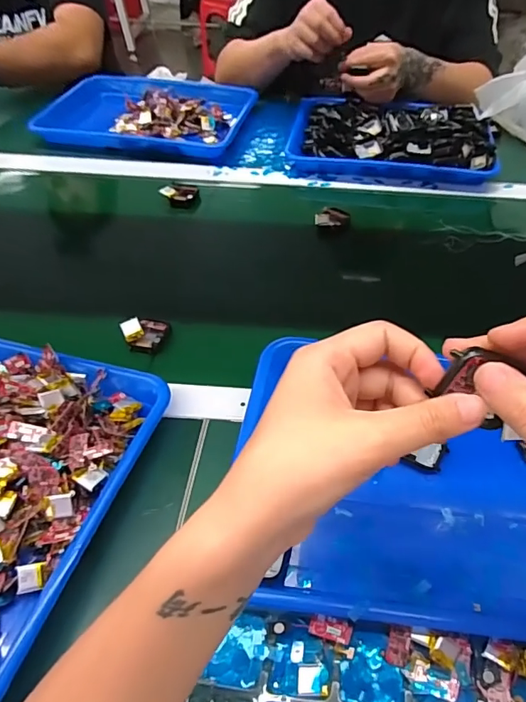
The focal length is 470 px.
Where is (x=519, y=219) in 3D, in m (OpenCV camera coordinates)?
(0.444, -0.219, 0.776)

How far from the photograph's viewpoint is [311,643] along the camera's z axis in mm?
306

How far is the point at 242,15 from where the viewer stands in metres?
0.971

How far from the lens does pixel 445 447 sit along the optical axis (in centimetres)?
37.9

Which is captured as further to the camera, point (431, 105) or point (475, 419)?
point (431, 105)

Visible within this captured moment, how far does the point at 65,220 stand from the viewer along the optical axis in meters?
1.502

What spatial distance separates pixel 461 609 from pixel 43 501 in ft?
1.080

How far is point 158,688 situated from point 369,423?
0.527 feet

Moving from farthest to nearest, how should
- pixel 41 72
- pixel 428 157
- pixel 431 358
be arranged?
pixel 41 72
pixel 428 157
pixel 431 358

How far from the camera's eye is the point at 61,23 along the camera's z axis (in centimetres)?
98.9

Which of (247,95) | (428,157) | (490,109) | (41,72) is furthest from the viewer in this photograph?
(41,72)

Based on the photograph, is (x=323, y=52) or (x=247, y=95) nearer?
(x=323, y=52)

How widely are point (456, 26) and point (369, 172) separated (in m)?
0.423

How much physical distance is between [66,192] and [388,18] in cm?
94.3

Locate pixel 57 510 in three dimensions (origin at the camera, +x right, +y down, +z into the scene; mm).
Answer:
(-155, 128, 377)

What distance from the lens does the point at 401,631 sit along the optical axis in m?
0.291

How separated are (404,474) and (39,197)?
1.339m

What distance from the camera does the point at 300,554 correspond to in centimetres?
33.6

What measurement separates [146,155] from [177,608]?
0.778 metres

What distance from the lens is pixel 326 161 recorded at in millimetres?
737

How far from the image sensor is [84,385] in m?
0.472

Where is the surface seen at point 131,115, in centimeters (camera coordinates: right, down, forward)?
(-19.9, -36.7, 85.3)

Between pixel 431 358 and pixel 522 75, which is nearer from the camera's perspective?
pixel 431 358
